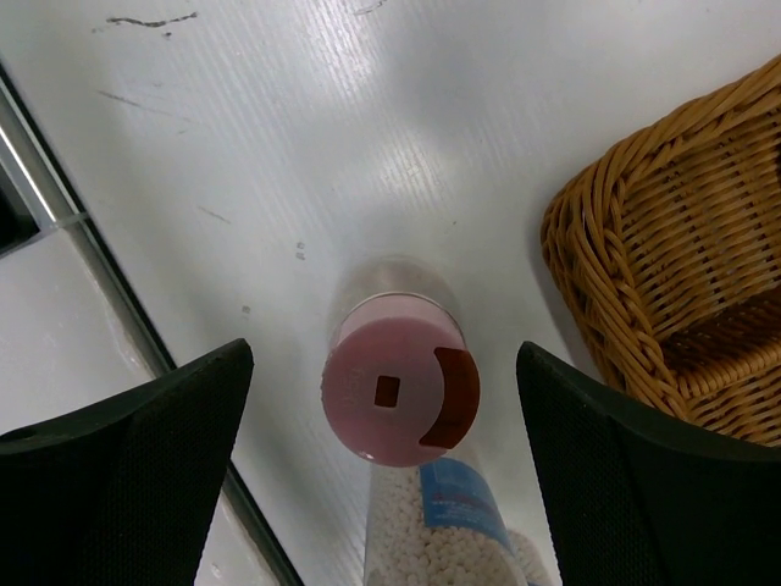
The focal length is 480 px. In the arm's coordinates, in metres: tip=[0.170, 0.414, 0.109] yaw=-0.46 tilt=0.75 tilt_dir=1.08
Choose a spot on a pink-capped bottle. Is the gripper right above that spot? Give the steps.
Pink-capped bottle: at (402, 394)
Where the gripper would land: (382, 351)
Error right in the picture ≈ 0.005 m
Error up in the picture ≈ -0.010 m
Picture right, in the arm's axes = (cos(yaw), sin(yaw)) = (cos(-0.46), sin(-0.46)) = (0.896, -0.444)
Picture up, in the arm's axes = (-sin(yaw), cos(yaw)) = (0.444, 0.896)
Move = error right · picture right + error up · picture up = 0.005 · (0.896, -0.444) + (-0.010) · (0.444, 0.896) = (0.000, -0.011) m
Target = tip + move = (0.170, 0.414) + (0.000, -0.011) = (0.170, 0.403) m
Distance to move = √(0.000² + (-0.011)²) = 0.011 m
Lined up (within 0.02 m)? 0.011 < 0.02, so yes
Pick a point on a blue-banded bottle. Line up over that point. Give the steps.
Blue-banded bottle: at (439, 537)
Where the gripper would land: (382, 351)
Error right in the picture ≈ 0.019 m
Error up in the picture ≈ -0.067 m
Picture right, in the arm's axes = (cos(yaw), sin(yaw)) = (cos(-0.46), sin(-0.46)) = (0.896, -0.444)
Picture up, in the arm's axes = (-sin(yaw), cos(yaw)) = (0.444, 0.896)
Move = error right · picture right + error up · picture up = 0.019 · (0.896, -0.444) + (-0.067) · (0.444, 0.896) = (-0.013, -0.068) m
Target = tip + move = (0.170, 0.414) + (-0.013, -0.068) = (0.157, 0.346) m
Distance to move = √((-0.013)² + (-0.068)²) = 0.069 m
Already lined up (within 0.02 m)? 0.069 ≥ 0.02, so no
